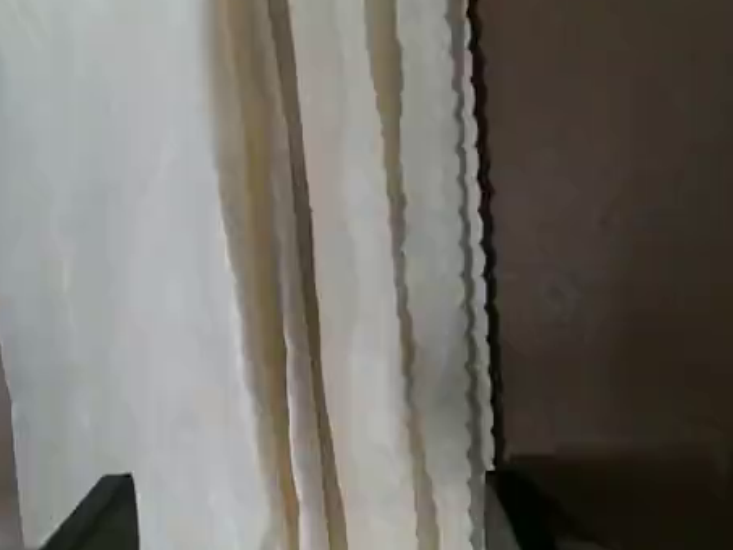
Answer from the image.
Prompt: What's nearer the camera in this picture, point (219, 536) or point (591, 327)?
Response: point (591, 327)

Prompt: How far is point (497, 434) from point (491, 261)?
Response: 4.0 centimetres

Prompt: Compared to point (725, 209), how much farther from the lens is point (497, 434)?
Response: 4.1 centimetres

